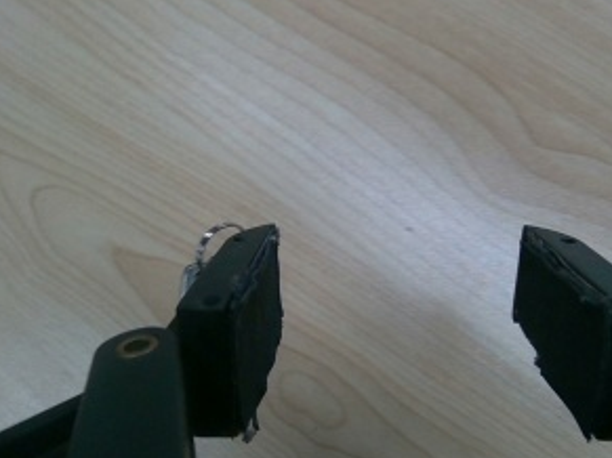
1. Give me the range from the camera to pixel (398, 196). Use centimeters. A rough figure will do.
16 cm
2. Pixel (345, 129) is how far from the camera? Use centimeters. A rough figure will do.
17 cm
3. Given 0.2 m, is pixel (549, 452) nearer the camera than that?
Yes
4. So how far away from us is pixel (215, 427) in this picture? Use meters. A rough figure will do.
0.07 m
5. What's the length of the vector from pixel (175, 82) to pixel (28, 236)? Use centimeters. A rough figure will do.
8 cm
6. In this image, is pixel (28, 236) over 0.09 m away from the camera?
Yes
